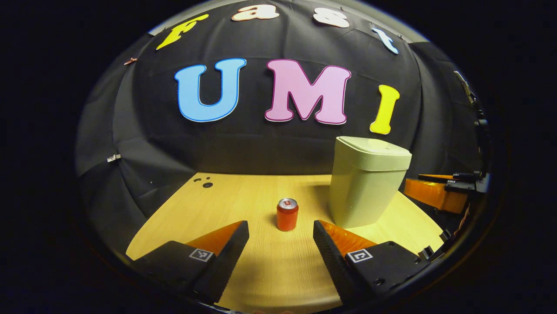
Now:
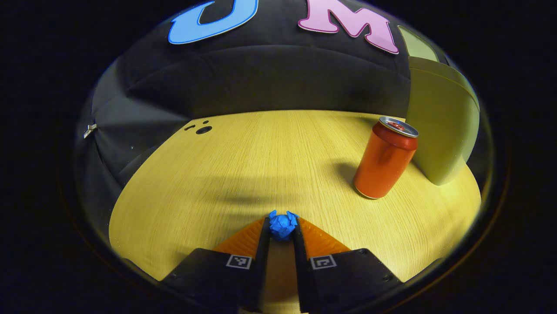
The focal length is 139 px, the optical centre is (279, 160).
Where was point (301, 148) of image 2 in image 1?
[259, 205]
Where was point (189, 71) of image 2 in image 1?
[197, 142]
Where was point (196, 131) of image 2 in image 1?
[202, 185]
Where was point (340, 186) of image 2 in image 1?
[270, 225]
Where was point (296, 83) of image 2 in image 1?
[266, 159]
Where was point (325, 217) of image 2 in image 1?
[258, 236]
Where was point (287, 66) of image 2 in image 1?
[260, 149]
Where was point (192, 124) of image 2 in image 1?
[199, 177]
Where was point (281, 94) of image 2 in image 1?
[257, 165]
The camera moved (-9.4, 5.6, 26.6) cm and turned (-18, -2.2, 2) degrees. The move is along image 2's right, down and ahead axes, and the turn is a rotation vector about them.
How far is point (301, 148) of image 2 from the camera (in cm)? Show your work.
Same point in image 1: (259, 205)
Lens distortion: too large to triangulate
Estimated depth ≈ 26.8 cm
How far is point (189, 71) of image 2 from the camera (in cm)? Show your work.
Same point in image 1: (197, 142)
Lens distortion: too large to triangulate
Estimated depth ≈ 28.1 cm
